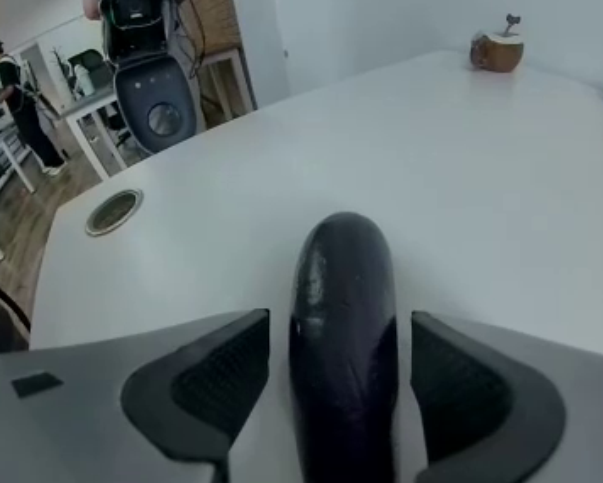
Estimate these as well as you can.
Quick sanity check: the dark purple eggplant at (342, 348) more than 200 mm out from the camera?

No

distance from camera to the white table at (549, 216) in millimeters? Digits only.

137

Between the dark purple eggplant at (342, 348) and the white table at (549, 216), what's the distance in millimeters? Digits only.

176

